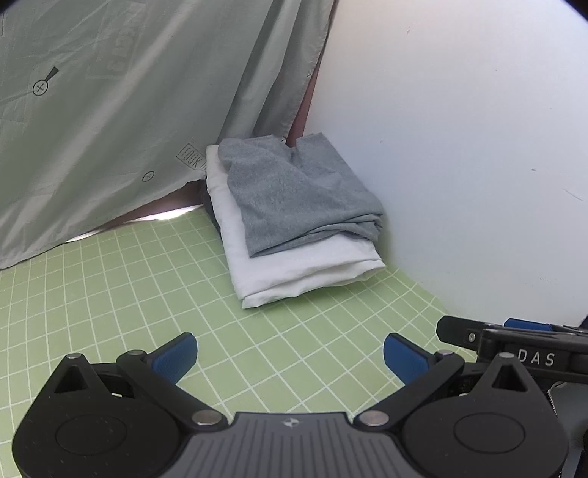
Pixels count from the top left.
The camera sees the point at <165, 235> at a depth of 48 cm.
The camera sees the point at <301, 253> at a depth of 39 cm.
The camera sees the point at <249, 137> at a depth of 56 cm.
